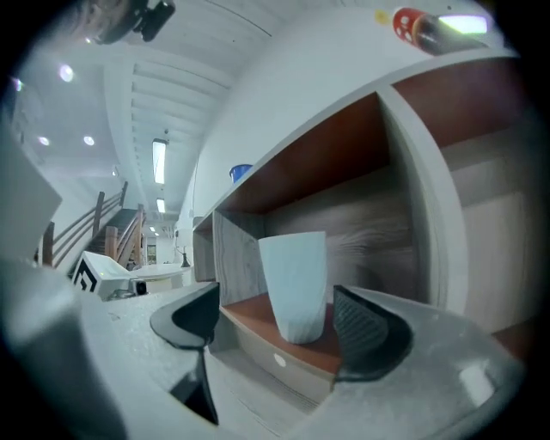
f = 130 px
Camera-to-point column 271, row 231 range, in inches? Roughly is fine.
13 inches

Verify: point column 305, row 339 has smaller depth from the camera than point column 343, row 211.
yes

Which is farther from the spot the photo was taken from, point column 363, row 128 or point column 315, row 322?
point column 315, row 322

Is point column 187, row 162 nearer the camera than point column 295, row 333 is?
no

What's the spatial distance between point column 295, row 333 and point column 271, row 231, in inches? Roughly is fine.
9 inches

Length of the straight line joining point column 315, row 322 and point column 187, row 162, in inches? Roughly is fine.
114 inches

